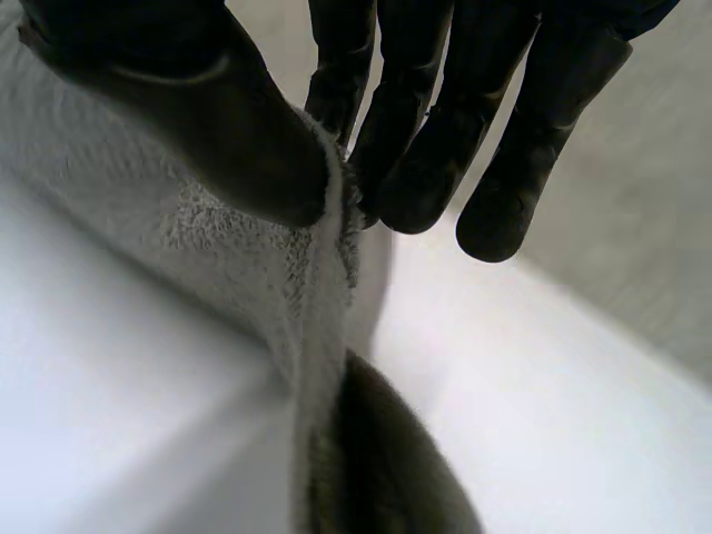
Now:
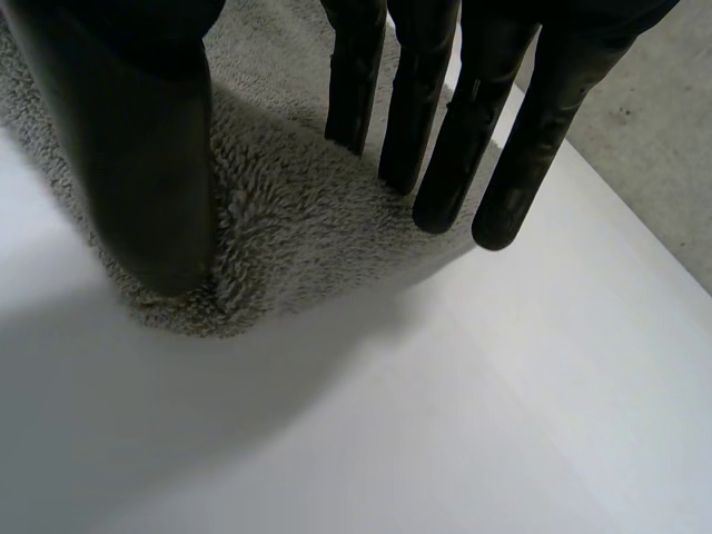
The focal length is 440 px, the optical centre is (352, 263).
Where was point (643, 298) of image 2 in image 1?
[528, 349]
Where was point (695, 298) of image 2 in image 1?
[588, 327]
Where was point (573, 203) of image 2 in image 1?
[443, 269]
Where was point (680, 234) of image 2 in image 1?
[561, 266]
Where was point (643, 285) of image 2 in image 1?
[527, 334]
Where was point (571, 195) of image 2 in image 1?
[440, 261]
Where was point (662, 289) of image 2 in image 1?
[550, 331]
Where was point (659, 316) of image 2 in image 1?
[547, 363]
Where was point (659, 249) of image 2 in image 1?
[545, 287]
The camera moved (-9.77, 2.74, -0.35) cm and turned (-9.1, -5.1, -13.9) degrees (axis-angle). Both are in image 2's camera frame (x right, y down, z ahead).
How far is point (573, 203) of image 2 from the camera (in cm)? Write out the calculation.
Same point in image 1: (443, 269)
Lens distortion: small
With the camera's turn undone = (443, 269) rotated by (9.1, 5.1, 13.9) degrees = (489, 226)
Parallax in x = 489 - 573 = -84 px
Pixels from centre = 489 - 352 = 137 px
Depth = (focal length * move right - pixels from centre * move ahead) / parallax = (440 * (-9.77) - 137 * (-0.35)) / (-84) = (-4298.8 - (-47.95)) / (-84) = -4250.85 / (-84) = 50.6 cm
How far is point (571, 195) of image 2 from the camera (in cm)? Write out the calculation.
Same point in image 1: (440, 261)
Lens distortion: small
With the camera's turn undone = (440, 261) rotated by (9.1, 5.1, 13.9) degrees = (489, 217)
Parallax in x = 489 - 571 = -82 px
Pixels from centre = 489 - 352 = 137 px
Depth = (focal length * move right - pixels from centre * move ahead) / parallax = (440 * (-9.77) - 137 * (-0.35)) / (-82) = (-4298.8 - (-47.95)) / (-82) = -4250.85 / (-82) = 51.8 cm
